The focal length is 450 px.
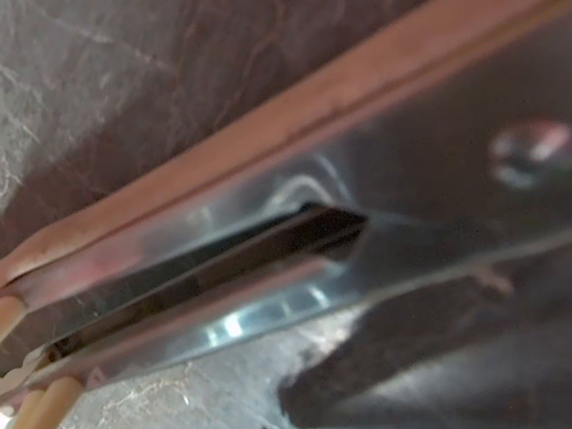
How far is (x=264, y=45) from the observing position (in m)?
0.071

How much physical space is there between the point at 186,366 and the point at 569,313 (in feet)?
0.237

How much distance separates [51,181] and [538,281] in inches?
3.61

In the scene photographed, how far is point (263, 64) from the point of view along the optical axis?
72 mm

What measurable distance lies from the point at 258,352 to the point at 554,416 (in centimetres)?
4.7

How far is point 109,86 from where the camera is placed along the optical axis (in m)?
0.081

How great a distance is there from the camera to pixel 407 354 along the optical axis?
3.38 inches

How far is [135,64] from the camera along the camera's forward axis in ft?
0.256

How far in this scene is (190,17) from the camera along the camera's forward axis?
7.2 cm

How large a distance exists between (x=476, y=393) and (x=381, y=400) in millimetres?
15

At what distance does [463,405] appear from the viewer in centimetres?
8.7

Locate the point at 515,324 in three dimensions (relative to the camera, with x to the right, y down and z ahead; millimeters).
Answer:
(31, 15, 78)

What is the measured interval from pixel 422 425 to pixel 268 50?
68 millimetres

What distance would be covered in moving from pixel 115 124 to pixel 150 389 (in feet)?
0.225

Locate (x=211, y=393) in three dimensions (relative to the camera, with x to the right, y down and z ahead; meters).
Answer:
(-0.018, 0.040, 0.108)

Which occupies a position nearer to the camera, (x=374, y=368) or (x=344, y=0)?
(x=344, y=0)

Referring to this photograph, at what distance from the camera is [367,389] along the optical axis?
0.301 feet

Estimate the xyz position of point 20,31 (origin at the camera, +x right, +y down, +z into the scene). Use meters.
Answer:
(-0.054, -0.035, 0.082)

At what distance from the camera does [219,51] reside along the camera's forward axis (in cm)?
7.3
